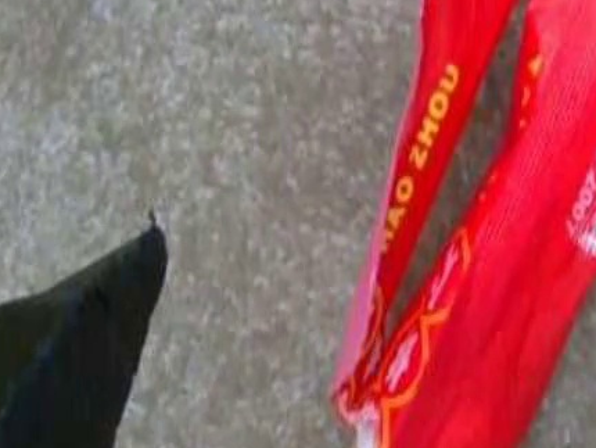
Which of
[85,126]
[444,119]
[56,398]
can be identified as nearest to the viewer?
[56,398]

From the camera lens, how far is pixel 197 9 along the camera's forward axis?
243 millimetres

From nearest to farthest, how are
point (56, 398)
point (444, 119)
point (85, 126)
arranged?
point (56, 398)
point (444, 119)
point (85, 126)

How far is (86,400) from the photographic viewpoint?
103mm

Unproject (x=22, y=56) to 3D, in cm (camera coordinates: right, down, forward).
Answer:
(-11.1, -5.1, 29.4)

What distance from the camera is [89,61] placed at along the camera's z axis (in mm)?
271

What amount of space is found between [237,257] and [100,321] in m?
0.111

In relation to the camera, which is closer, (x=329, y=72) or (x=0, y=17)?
(x=329, y=72)

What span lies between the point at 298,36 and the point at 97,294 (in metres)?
0.125

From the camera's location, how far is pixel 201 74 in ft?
0.779

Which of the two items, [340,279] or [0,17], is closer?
[340,279]

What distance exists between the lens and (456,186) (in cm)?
17.4

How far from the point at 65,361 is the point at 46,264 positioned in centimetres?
18.1

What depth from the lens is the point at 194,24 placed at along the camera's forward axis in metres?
0.243

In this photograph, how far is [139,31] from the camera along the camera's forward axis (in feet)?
0.846

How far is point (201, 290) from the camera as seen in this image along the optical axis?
0.224 meters

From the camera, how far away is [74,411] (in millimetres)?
99

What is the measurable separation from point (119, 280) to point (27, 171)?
185 millimetres

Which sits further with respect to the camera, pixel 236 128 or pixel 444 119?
pixel 236 128

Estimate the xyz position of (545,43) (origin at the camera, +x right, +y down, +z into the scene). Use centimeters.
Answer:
(5.1, -2.8, 13.4)

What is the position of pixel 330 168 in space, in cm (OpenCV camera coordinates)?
(1.0, -1.3, 20.3)

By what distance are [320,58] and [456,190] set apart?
0.059 metres

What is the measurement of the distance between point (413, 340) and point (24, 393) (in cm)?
7.9
